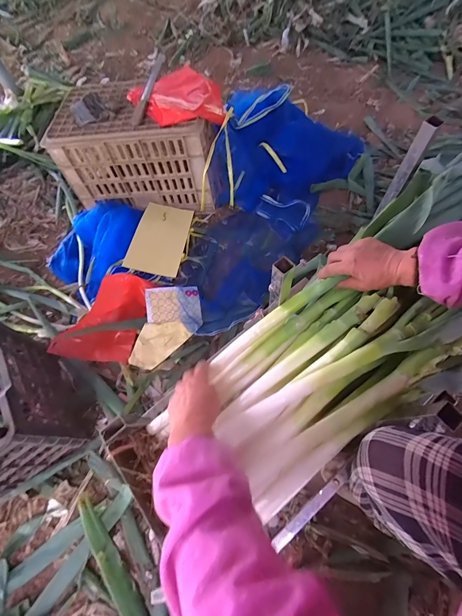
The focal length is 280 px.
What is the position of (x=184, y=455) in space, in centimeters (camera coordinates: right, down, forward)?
(-5.2, 16.4, 31.5)

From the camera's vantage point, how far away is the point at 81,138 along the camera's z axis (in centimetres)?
81.9

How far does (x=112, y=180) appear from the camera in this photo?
0.932 m

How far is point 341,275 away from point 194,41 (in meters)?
2.004

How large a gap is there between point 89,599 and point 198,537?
0.597 m

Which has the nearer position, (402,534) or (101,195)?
(402,534)

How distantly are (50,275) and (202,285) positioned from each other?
1.773 ft

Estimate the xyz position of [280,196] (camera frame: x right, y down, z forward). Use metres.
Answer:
(0.176, -0.402, 1.013)

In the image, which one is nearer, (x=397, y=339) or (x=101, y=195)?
(x=397, y=339)

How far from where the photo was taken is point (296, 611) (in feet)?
0.687

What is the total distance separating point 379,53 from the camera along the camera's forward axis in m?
1.448

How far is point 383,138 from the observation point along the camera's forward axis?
3.813 ft

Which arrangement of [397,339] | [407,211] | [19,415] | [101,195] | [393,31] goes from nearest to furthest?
[397,339]
[407,211]
[19,415]
[101,195]
[393,31]

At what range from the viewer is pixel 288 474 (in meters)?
0.468

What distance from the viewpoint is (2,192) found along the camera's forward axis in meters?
1.175

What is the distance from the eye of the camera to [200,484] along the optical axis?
286 millimetres

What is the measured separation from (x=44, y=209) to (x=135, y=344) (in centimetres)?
75.9

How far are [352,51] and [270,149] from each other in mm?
1068

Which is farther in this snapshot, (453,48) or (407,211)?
(453,48)

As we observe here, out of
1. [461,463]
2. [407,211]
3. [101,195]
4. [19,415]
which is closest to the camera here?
[461,463]

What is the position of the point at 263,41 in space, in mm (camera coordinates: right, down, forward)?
(194, -1588, 1679)

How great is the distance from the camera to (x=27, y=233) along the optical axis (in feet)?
3.551

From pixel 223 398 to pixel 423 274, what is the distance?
0.369 metres
